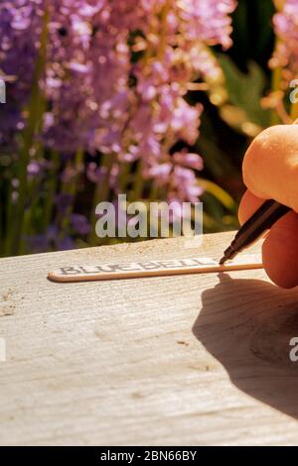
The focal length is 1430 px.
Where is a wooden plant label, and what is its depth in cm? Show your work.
Position in the image: (153, 268)
Endpoints: (48, 276), (260, 262)
Apparent span = sqrt((260 - 48)^2 + (276 - 262)^2) = 212 px
Real span ≈ 6.6 cm
Distance = focal length * real span / apparent span = 1430 * 6.6 / 212 = 44.5 cm
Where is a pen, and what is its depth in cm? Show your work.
Position in the image: (255, 227)
Endpoints: (220, 262), (282, 204)
Apparent span = sqrt((282 - 220)^2 + (262 - 204)^2) = 85 px
Real span ≈ 2.5 cm
Distance = focal length * real span / apparent span = 1430 * 2.5 / 85 = 42.1 cm
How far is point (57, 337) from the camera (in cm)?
38.7
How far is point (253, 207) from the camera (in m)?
0.426
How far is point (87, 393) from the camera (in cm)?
35.5
